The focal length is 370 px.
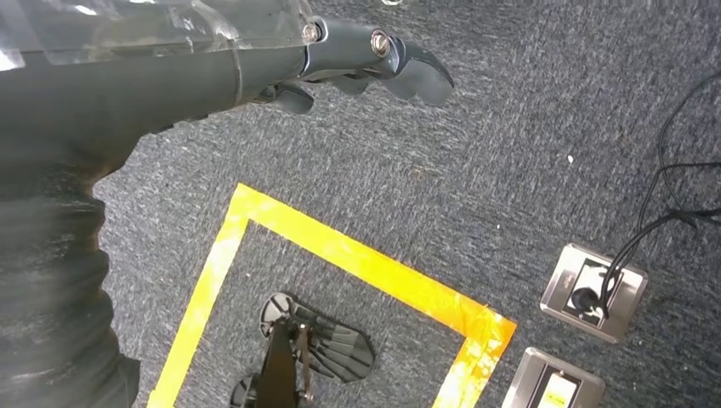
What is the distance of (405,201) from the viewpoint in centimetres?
61.9

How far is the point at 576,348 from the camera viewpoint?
0.522 metres

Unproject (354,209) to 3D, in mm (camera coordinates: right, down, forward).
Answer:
(-10, 5, 648)

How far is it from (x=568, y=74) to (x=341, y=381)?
2.005 ft

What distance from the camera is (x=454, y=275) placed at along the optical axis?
0.585 m

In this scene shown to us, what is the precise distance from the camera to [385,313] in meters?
0.617

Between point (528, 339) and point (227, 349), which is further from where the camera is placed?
point (227, 349)

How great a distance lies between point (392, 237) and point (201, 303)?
419 mm

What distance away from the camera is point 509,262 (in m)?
0.560

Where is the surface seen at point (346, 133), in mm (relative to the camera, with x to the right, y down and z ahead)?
(-25, -132, 662)

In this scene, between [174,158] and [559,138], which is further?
[174,158]

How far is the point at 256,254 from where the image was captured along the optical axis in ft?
2.321

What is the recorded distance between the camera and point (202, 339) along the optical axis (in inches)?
29.12

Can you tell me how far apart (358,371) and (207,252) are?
37.9cm

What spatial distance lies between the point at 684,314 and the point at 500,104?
382 mm

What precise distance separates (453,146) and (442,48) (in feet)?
0.552

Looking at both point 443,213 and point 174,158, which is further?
point 174,158

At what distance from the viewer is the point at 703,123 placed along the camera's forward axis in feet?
1.621

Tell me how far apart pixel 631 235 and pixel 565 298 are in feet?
0.411

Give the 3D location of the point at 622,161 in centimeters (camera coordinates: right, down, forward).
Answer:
(37.5, -6.4, 52.2)

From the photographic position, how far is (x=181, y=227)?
771 mm
